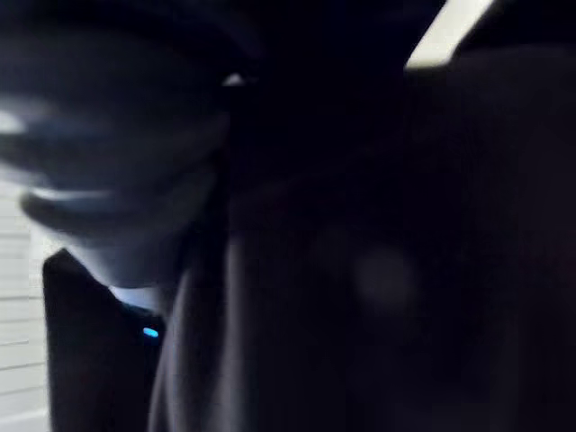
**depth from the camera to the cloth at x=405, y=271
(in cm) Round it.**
5

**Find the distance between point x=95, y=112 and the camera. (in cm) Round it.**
5

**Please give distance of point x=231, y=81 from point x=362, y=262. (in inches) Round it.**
2

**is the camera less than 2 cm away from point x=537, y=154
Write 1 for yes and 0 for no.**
0

